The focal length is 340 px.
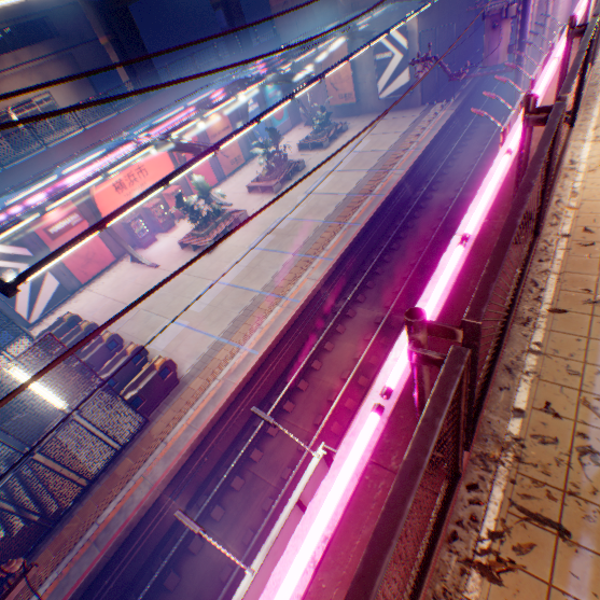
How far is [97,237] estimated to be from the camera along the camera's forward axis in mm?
21715

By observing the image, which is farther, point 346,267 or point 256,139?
point 256,139

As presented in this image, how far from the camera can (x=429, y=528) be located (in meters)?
1.81

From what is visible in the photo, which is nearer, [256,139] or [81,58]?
[256,139]

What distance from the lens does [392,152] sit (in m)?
23.8

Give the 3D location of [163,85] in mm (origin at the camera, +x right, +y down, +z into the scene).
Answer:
(-1413, -2199, 3637)

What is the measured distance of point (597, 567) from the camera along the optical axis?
7.68 ft

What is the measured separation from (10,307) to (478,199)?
2306cm

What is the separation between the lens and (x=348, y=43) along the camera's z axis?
1126 inches

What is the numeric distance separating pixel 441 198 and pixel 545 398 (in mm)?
19060

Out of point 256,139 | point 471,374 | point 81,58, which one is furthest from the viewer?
point 81,58

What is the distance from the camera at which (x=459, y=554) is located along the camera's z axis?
258cm

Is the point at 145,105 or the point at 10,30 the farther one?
the point at 10,30

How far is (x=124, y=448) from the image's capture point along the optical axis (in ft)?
38.5

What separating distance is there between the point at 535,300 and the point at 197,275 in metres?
17.2

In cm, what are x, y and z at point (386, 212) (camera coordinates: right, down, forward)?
(482, -485, 1959)

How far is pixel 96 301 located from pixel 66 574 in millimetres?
14384

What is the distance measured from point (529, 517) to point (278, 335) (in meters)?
11.6

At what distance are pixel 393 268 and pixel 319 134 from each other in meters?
17.0

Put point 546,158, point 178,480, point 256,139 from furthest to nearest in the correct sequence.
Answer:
point 256,139 > point 178,480 > point 546,158

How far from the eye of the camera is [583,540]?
246 centimetres

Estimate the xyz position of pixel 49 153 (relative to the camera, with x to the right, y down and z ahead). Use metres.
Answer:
(-13.77, -7.98, 19.16)

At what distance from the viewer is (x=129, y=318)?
17737mm
